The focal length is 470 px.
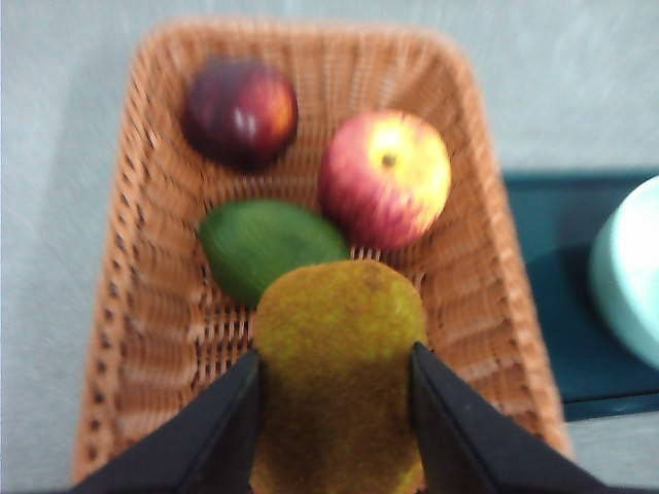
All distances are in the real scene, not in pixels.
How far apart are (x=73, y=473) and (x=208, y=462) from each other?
135mm

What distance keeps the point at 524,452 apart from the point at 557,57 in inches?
16.24

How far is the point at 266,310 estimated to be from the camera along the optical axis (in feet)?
0.384

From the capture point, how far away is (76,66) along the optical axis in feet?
1.095

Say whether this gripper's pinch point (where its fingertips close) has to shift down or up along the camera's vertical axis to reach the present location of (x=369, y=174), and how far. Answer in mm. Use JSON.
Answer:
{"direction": "up", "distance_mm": 67}

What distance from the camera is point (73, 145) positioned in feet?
1.006

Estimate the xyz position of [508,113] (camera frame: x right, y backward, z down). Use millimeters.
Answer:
(133, -365, -104)

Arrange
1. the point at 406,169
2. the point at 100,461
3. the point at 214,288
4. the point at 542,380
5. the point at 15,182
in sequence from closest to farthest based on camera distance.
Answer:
1. the point at 100,461
2. the point at 542,380
3. the point at 406,169
4. the point at 214,288
5. the point at 15,182

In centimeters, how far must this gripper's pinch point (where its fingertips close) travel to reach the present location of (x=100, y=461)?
11.9

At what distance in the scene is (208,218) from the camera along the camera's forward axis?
24.7 centimetres

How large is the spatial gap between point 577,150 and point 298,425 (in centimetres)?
33.6

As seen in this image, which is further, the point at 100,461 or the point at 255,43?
the point at 255,43

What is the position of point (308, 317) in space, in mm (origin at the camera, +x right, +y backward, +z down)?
(-7, -112, 17)

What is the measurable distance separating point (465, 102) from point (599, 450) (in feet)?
0.701

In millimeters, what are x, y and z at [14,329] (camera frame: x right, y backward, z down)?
(-175, -255, 45)

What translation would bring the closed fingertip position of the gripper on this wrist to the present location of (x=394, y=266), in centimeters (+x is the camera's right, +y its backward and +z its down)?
(3.4, -16.4, -1.8)

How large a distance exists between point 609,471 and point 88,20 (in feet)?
1.510

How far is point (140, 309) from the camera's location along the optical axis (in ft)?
0.704

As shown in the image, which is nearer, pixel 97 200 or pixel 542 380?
pixel 542 380

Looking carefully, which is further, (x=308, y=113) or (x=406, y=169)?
(x=308, y=113)

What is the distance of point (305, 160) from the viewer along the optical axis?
1.012 feet

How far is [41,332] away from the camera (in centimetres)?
25.6

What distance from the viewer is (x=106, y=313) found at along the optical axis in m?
0.204

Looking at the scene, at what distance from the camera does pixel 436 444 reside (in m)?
0.095

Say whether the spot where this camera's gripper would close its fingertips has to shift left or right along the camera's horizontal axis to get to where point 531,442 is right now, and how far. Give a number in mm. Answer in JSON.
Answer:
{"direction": "right", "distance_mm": 31}

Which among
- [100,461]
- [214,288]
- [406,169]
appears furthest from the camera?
[214,288]

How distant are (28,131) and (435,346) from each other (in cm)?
29.2
